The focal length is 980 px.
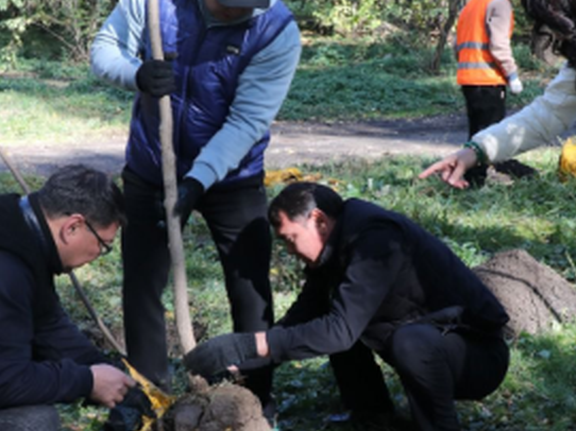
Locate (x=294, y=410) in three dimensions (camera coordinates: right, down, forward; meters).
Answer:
(0.03, 0.89, 4.43)

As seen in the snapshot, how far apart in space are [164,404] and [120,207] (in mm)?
855

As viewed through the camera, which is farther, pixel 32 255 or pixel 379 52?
pixel 379 52

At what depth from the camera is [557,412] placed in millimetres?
4169

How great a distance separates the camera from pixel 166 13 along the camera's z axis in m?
3.82

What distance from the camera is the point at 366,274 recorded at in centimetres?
346

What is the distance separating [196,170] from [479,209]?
170 inches

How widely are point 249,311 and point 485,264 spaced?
6.76 ft

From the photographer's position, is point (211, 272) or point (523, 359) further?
point (211, 272)

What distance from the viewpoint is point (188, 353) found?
353cm

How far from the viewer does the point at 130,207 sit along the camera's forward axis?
4054mm

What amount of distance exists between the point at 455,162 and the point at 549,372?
166 cm

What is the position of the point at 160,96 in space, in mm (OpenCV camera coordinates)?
(-446, -416, 3519)

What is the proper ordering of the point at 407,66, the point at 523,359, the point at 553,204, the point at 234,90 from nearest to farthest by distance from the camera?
1. the point at 234,90
2. the point at 523,359
3. the point at 553,204
4. the point at 407,66

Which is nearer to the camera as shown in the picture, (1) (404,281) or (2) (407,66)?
(1) (404,281)

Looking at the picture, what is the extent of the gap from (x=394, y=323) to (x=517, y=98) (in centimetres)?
1209

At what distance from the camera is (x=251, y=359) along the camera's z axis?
135 inches

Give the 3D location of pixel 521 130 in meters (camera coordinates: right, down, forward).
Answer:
(0.82, -0.30, 3.43)

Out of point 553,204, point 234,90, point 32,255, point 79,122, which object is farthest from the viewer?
point 79,122

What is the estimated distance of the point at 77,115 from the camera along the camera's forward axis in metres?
14.5

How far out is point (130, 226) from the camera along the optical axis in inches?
161

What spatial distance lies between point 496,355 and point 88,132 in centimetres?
1042

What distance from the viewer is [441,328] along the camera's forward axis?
3.66 metres
